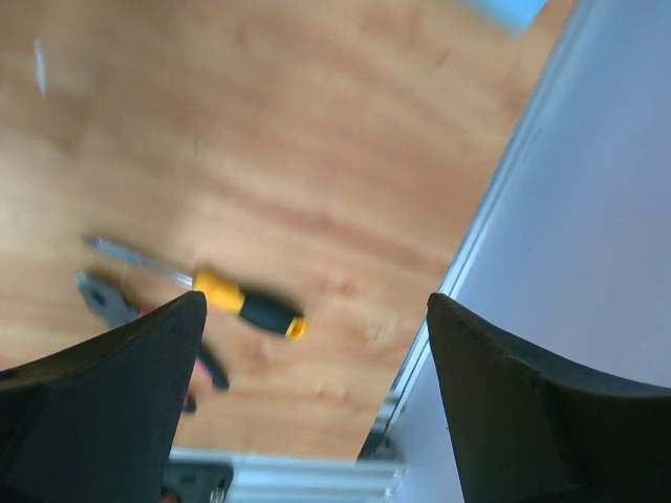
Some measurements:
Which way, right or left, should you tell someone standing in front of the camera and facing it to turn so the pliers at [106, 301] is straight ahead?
Right
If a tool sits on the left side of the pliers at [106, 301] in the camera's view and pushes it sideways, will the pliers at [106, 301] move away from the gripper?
No
